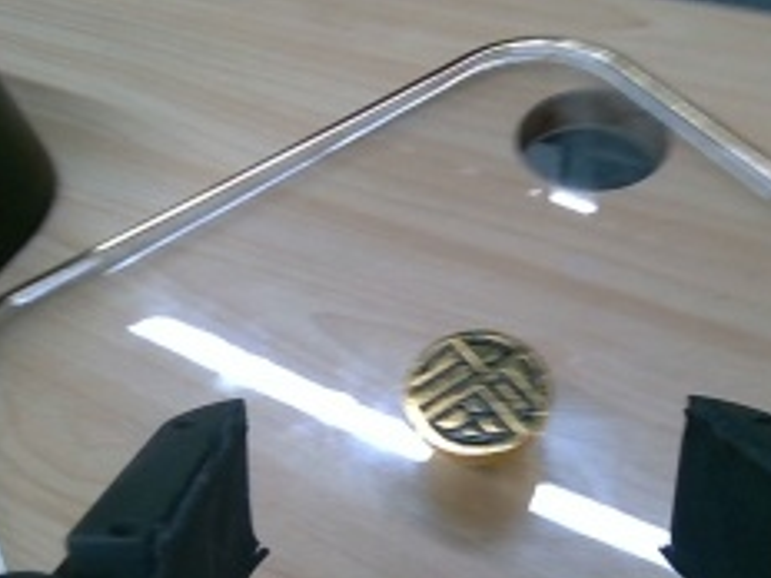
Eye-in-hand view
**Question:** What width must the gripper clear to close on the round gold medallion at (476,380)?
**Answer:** ~3.2 centimeters

